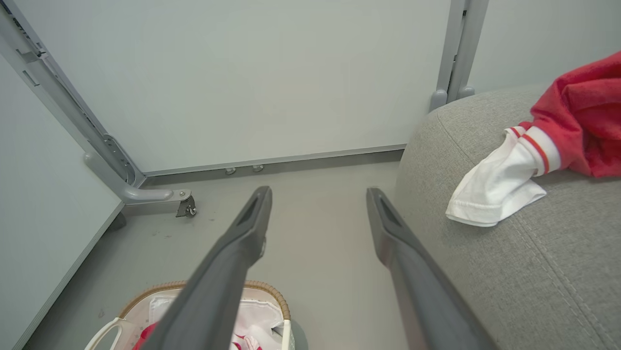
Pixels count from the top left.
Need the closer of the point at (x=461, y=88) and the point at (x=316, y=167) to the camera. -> the point at (x=461, y=88)
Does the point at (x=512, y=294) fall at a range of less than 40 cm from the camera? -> yes
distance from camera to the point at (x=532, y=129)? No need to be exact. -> 20 cm
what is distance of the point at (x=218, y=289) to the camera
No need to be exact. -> 6 cm
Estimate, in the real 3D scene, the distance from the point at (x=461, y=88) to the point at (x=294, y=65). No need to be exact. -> 43 cm
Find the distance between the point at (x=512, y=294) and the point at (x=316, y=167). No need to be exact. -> 66 cm
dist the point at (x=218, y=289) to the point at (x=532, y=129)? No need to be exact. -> 26 cm
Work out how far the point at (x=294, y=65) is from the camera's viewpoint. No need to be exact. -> 58 cm
